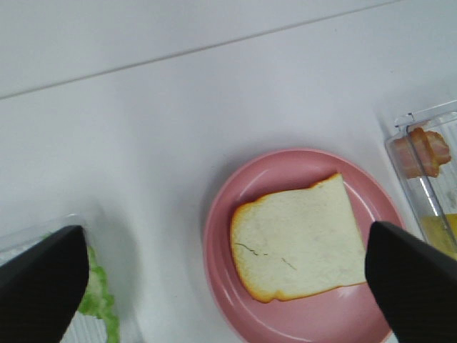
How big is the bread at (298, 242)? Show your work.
Actual span ~ 12.9 cm
Edge pixels: (234, 262), (356, 225)
Apparent span = sqrt((356 - 234)**2 + (262 - 225)**2) = 127 px
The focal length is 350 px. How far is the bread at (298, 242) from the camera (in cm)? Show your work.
Distance = focal length * actual span / apparent span = 350 * 12.9 / 127 = 35.6 cm
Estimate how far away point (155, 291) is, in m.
0.350
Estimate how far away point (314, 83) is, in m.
0.414
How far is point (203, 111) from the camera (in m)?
0.392
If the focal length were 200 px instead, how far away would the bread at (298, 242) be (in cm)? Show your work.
Distance = focal length * actual span / apparent span = 200 * 12.9 / 127 = 20.3 cm
